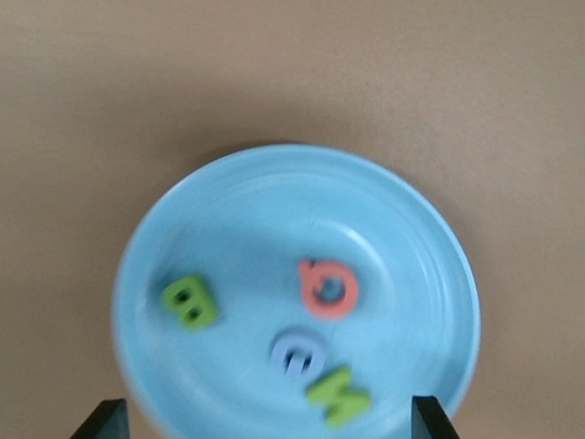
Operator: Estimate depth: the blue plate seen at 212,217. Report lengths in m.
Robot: 0.270 m or so.
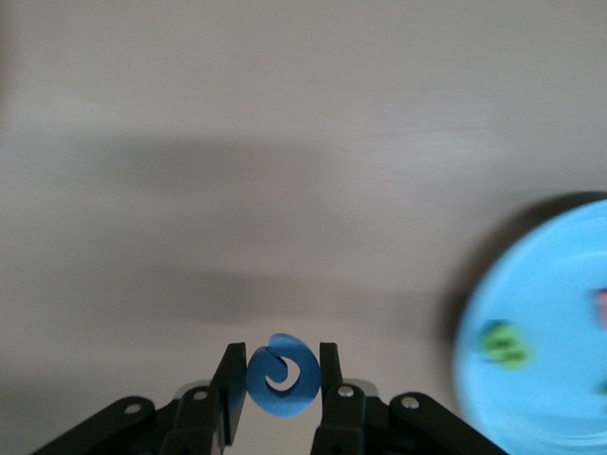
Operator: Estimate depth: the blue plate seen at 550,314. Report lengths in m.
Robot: 0.239 m or so.
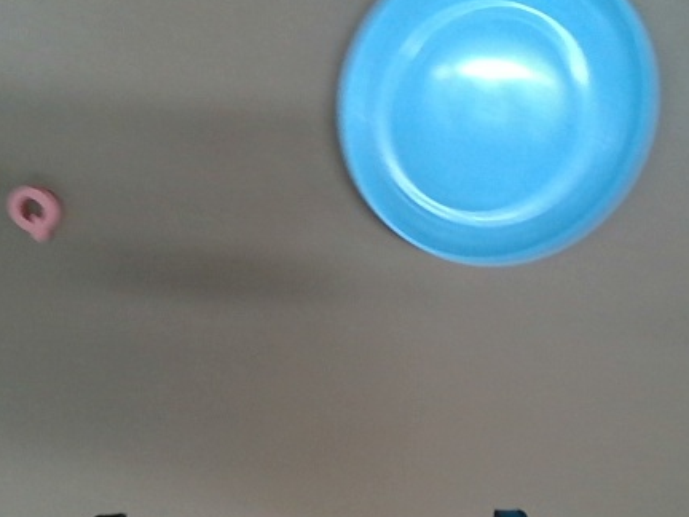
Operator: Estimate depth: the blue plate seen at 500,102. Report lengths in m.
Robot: 0.415 m or so.
